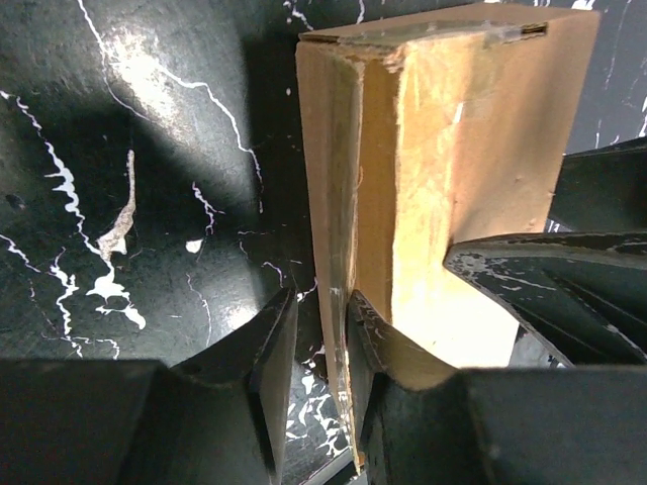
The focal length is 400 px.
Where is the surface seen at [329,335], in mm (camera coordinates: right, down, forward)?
(2, 42, 186)

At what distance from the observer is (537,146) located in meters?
0.15

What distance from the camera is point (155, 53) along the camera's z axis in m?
0.11

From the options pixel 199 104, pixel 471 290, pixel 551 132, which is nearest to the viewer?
pixel 199 104

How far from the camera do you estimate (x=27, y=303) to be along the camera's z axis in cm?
11.8

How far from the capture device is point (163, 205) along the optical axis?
12.9 cm

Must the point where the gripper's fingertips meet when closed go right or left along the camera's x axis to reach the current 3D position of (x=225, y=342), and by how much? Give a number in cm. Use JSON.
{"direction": "left", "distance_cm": 2.2}

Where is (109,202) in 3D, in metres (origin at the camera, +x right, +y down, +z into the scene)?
(-0.066, -0.013, 0.119)

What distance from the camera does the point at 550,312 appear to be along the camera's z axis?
0.455 ft

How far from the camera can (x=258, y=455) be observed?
0.07m

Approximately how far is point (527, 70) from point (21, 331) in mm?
178

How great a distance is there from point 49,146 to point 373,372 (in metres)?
0.10

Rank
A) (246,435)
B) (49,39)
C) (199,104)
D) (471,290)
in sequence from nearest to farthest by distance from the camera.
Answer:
(246,435) < (49,39) < (199,104) < (471,290)

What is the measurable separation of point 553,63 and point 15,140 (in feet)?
0.53

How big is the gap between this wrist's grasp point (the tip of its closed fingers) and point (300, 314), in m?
0.04

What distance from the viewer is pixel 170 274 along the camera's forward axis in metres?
0.14

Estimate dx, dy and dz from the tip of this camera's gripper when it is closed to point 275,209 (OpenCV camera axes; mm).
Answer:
(-17, -34, 5)

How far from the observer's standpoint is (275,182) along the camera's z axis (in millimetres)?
149

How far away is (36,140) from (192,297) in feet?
0.23

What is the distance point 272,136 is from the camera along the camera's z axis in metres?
0.14

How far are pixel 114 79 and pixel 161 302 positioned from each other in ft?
0.25

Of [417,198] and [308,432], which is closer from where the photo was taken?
[417,198]

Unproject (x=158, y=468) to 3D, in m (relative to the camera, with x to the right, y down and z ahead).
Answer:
(-0.016, 0.021, 0.038)

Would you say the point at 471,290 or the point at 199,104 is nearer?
the point at 199,104

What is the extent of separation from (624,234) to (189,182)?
0.443ft

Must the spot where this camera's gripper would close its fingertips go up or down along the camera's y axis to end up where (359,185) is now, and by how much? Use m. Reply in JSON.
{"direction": "up", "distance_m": 0.038}
